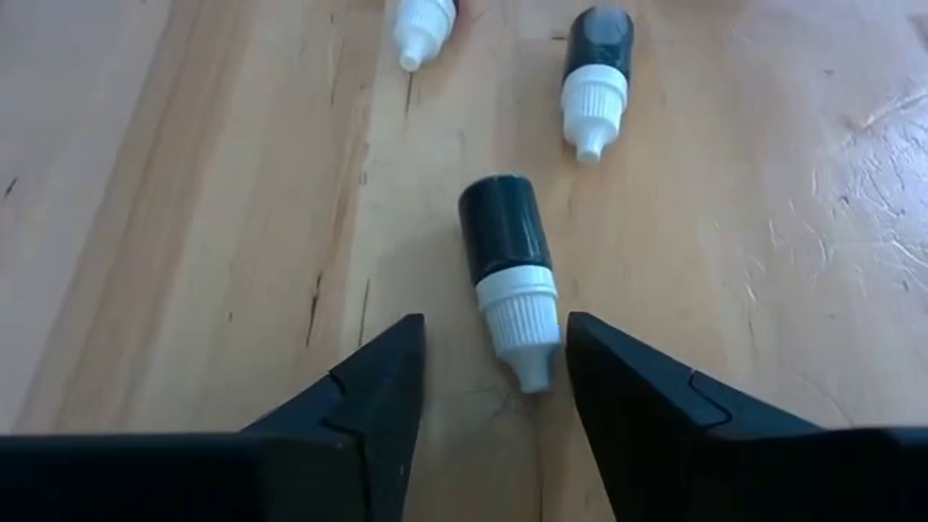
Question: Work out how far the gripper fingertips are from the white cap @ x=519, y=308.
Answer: 13 millimetres

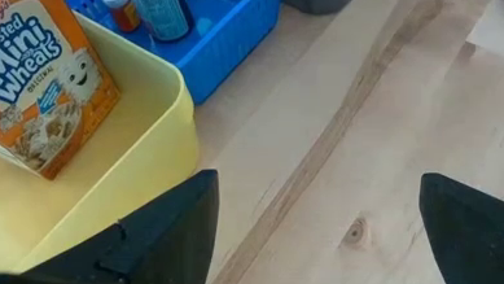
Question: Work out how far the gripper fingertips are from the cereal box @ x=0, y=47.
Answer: 173 millimetres

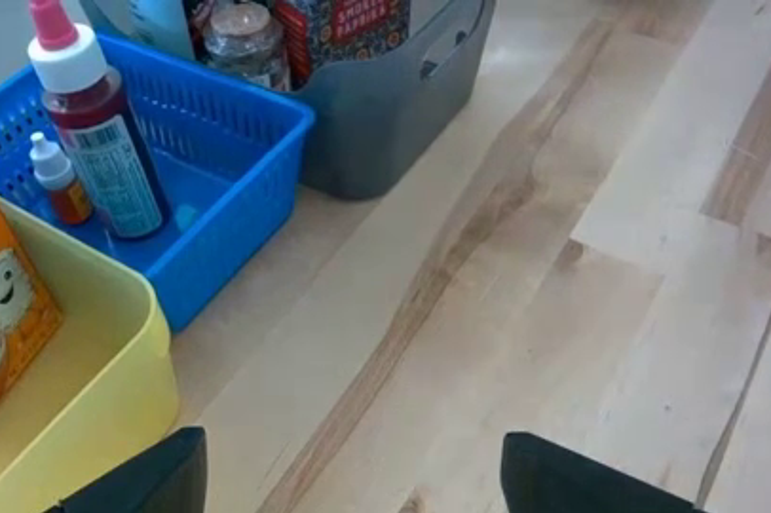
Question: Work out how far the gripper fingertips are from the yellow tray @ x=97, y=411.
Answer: 113 millimetres

